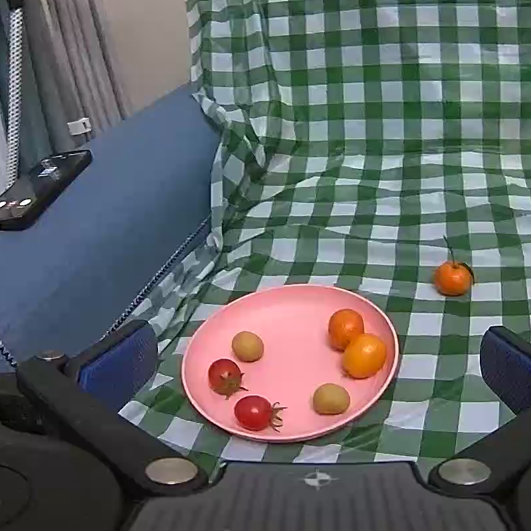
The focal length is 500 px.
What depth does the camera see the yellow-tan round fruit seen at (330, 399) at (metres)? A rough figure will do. approx. 0.39 m
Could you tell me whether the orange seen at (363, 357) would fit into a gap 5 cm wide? yes
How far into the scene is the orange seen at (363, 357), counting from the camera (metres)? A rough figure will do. approx. 0.41 m
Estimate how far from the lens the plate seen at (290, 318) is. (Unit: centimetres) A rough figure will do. approx. 50 cm
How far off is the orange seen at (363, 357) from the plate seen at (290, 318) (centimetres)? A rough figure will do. approx. 11 cm
